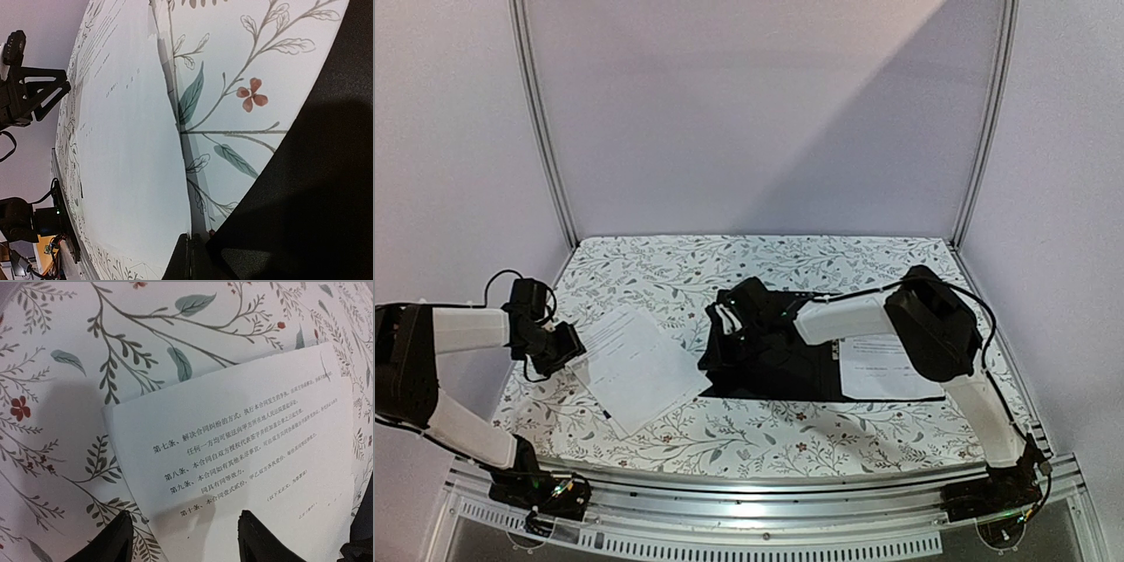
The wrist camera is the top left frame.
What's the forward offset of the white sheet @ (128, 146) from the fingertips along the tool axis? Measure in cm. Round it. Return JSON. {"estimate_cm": 7}
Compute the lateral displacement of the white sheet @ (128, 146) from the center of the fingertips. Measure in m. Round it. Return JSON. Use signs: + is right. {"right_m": -0.04}
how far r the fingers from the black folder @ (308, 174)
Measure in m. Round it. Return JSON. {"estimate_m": 0.07}
